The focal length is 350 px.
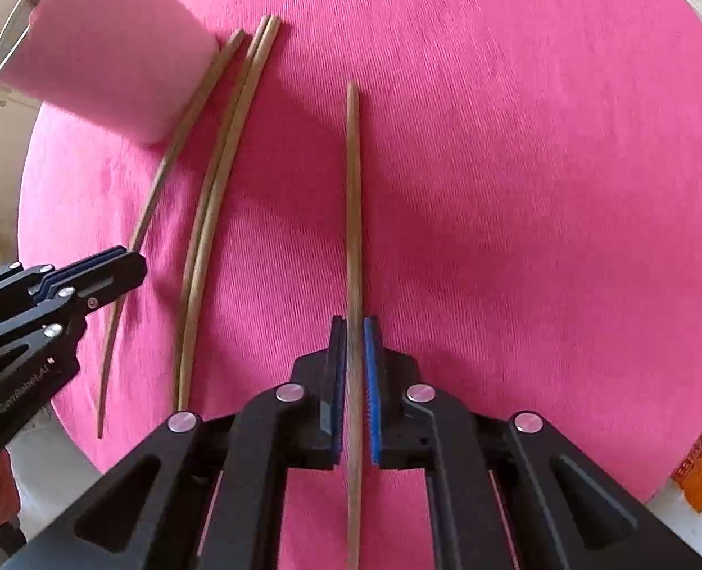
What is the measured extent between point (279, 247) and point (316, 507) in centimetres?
13.6

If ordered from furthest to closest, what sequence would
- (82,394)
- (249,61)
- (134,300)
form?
(82,394) → (134,300) → (249,61)

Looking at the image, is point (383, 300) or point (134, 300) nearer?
point (383, 300)

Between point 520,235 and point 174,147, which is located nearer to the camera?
point 520,235

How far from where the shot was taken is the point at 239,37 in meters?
0.147

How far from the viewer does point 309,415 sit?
8.0 cm

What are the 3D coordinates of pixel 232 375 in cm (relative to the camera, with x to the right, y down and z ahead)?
(-5.7, 4.6, 16.0)

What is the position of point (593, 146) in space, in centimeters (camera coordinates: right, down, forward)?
(10.6, -5.6, 11.5)

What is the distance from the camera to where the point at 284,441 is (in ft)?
0.235

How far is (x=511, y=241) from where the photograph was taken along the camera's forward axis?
127 millimetres

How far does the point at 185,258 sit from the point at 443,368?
5.22 inches

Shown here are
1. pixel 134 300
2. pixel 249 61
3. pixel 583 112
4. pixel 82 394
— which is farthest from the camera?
pixel 82 394

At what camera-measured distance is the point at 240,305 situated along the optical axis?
0.156m

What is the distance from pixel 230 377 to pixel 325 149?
0.117m

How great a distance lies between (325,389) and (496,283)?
82mm

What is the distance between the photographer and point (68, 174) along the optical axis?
0.189m

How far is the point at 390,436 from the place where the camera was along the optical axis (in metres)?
0.074

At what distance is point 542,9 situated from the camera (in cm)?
11.1

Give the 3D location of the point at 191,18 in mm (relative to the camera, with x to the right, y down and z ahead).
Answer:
(-88, -140, 131)

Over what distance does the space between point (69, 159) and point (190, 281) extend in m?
0.165

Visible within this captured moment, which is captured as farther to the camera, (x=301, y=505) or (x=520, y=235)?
(x=301, y=505)

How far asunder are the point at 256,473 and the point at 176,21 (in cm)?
19.2

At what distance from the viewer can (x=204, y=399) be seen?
16.6cm
